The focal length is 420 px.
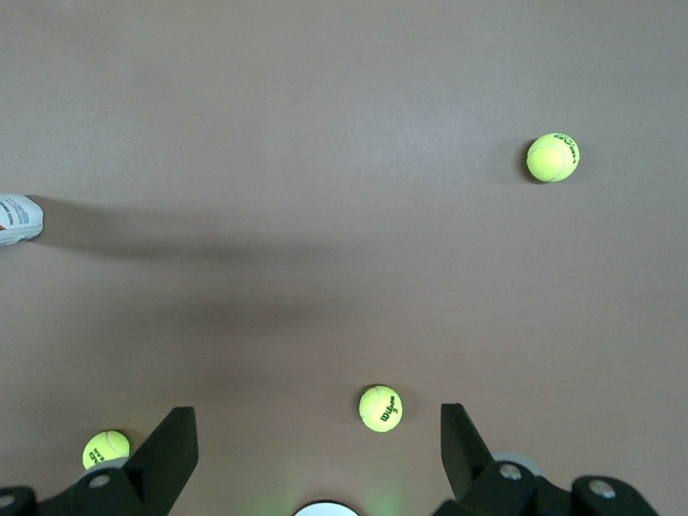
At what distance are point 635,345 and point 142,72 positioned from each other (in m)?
0.875

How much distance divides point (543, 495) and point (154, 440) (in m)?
0.109

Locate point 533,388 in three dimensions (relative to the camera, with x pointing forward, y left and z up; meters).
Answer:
(0.683, -0.309, -0.213)

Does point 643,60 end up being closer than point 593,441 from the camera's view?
Yes

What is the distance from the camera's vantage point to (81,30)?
23.70 inches

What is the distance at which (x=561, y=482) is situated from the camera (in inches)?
28.10

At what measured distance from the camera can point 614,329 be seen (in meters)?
0.660

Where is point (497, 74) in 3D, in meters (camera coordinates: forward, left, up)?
(0.596, -0.217, 0.267)

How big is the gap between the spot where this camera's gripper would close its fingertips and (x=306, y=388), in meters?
0.557

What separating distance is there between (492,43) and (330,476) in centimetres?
74.1

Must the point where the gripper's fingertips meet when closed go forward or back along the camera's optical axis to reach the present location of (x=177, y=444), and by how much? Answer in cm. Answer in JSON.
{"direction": "back", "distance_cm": 2.9}

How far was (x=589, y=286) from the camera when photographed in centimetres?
64.9

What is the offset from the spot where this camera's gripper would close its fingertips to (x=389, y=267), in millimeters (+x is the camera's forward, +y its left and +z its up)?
(489, -78, 48)

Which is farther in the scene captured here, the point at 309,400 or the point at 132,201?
the point at 309,400

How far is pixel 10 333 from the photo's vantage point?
0.693 meters

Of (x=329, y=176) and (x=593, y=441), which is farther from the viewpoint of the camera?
(x=593, y=441)

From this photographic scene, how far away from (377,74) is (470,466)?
1.923ft

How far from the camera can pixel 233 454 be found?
2.369 ft

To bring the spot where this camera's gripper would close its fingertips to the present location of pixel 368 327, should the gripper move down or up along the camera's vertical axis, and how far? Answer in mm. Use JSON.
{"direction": "down", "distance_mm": 50}

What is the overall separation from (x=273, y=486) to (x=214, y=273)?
394 mm

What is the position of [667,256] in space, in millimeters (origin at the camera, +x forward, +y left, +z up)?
(636, -494, 5)

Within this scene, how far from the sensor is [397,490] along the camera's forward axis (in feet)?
2.383

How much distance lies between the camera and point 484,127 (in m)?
0.610

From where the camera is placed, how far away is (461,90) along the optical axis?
0.602m

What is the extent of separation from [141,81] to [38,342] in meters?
0.466
